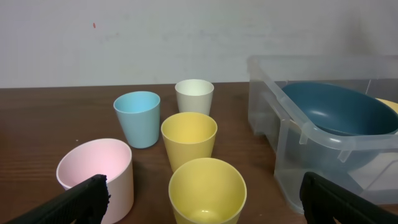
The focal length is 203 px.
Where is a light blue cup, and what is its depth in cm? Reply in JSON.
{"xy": [137, 117], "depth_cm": 31.2}
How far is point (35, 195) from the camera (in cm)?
27.5
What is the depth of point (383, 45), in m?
0.594
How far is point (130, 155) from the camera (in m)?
0.234
